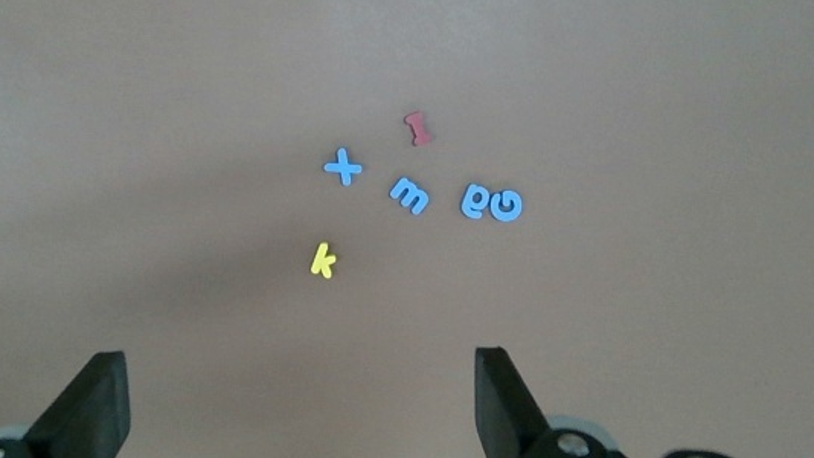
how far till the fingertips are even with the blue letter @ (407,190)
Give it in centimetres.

42.6 centimetres.

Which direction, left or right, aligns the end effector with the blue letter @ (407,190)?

Right.

